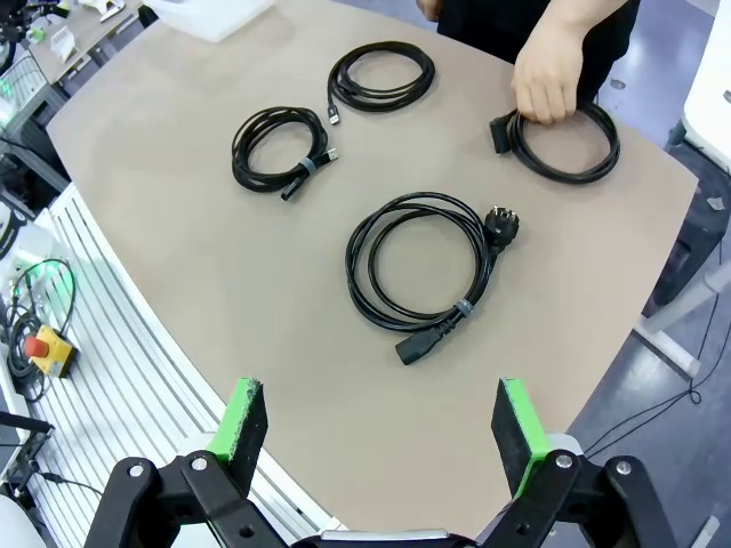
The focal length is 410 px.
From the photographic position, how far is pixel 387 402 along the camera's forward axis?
39.7 centimetres

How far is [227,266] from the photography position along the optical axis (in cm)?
48.9

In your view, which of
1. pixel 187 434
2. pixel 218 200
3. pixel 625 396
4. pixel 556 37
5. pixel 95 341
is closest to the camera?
pixel 556 37

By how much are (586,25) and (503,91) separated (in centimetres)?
15.9

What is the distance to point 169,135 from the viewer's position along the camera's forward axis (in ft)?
2.00

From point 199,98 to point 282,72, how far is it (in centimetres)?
15.8

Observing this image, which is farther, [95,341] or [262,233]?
[95,341]

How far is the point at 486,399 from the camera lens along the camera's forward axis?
0.38 meters

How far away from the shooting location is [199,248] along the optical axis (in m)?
0.51

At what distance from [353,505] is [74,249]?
823mm

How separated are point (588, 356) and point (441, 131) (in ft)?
1.08

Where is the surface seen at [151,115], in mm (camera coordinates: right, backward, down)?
(-399, -645, -310)

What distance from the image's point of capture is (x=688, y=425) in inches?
40.56

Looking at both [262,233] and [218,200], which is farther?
[218,200]

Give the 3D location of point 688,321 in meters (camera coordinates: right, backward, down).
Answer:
(1.143, -1.145, 0.136)

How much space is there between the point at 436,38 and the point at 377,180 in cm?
30.3

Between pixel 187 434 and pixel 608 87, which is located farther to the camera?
pixel 608 87

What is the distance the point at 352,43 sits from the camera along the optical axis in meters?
0.61

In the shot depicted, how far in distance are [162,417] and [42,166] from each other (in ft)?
5.64

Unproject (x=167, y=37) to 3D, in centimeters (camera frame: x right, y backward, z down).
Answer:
(-46.8, -76.1, -57.6)

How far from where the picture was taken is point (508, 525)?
72mm

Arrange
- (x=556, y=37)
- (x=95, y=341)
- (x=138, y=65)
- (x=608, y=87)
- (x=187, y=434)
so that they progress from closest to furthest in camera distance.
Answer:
(x=556, y=37) → (x=187, y=434) → (x=95, y=341) → (x=138, y=65) → (x=608, y=87)

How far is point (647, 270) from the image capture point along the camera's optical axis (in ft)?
1.28
